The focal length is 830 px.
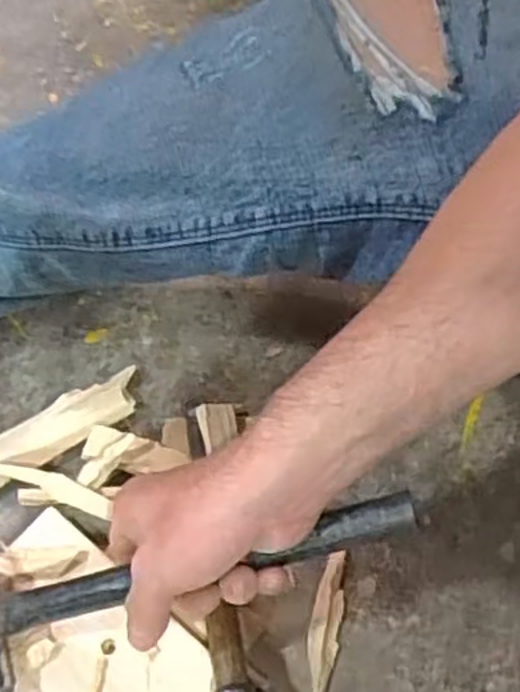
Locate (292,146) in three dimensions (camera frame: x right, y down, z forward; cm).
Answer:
(1.7, -10.6, 45.2)

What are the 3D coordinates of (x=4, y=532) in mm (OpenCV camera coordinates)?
(-175, 128, 563)

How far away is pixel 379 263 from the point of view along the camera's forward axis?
18.28 inches

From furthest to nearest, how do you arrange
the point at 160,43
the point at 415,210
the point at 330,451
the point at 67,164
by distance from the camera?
the point at 160,43 → the point at 67,164 → the point at 415,210 → the point at 330,451

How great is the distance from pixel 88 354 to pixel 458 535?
0.298 metres

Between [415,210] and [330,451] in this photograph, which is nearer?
[330,451]

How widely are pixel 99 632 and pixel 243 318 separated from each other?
0.832 ft

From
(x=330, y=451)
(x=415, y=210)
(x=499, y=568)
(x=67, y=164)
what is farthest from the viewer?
(x=499, y=568)

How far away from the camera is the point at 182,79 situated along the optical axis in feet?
1.602

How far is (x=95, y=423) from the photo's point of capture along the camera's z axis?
57.5cm

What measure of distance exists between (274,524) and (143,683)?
0.171 metres

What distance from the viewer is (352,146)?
437 mm

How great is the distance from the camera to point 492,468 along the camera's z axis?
590 mm

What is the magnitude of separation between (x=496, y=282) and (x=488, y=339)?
0.025 m

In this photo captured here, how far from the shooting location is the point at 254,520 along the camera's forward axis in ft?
1.277

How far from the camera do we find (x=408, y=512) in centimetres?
41.6

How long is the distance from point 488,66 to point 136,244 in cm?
21.0

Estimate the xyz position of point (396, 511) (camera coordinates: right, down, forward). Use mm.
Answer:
(69, 84, 416)

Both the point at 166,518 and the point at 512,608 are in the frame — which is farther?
the point at 512,608

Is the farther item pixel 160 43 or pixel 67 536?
pixel 160 43

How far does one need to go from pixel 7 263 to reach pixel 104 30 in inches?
14.52

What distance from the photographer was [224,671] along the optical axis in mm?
480

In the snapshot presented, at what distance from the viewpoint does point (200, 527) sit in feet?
1.277
